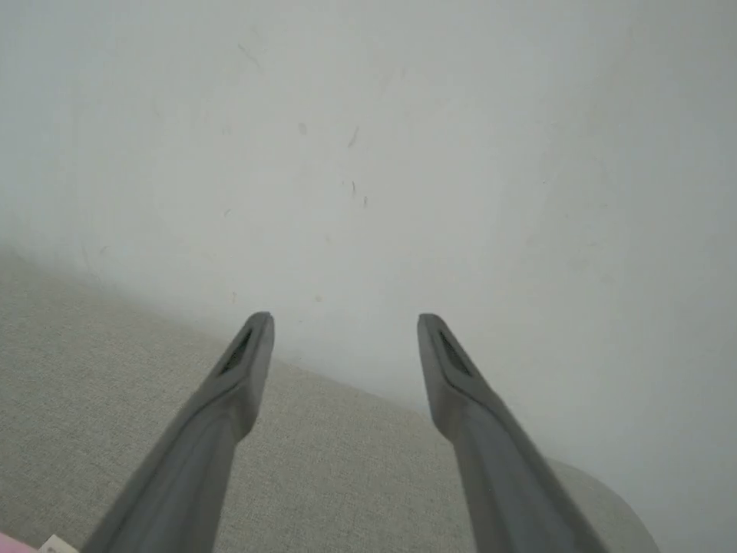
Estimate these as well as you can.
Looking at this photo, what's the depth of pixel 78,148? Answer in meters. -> 0.534 meters
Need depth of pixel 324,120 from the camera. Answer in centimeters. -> 45.0 centimeters
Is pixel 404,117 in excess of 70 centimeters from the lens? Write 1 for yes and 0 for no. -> 0
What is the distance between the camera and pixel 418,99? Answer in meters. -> 0.423 meters
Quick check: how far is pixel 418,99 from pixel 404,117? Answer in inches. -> 0.9 inches
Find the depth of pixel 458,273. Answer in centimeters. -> 46.9 centimeters
